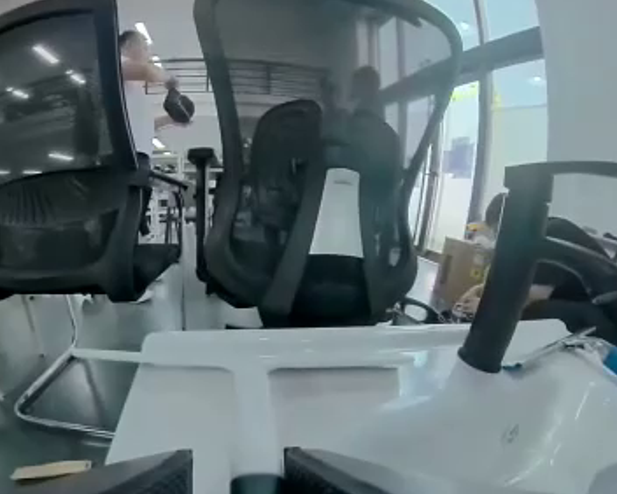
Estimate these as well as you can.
- pixel (202, 209) depth: 72.6 cm.
- camera-to-pixel (260, 228) distance: 56.0 cm.
- 3D distance between pixel (262, 251) and pixel (381, 107): 38.1 cm.
- lens-to-pixel (432, 207) distance: 371.0 cm.
- distance camera to pixel (262, 251): 55.7 cm.
- pixel (295, 174) camera distance: 54.0 cm.
- distance camera to pixel (381, 107): 54.7 cm.
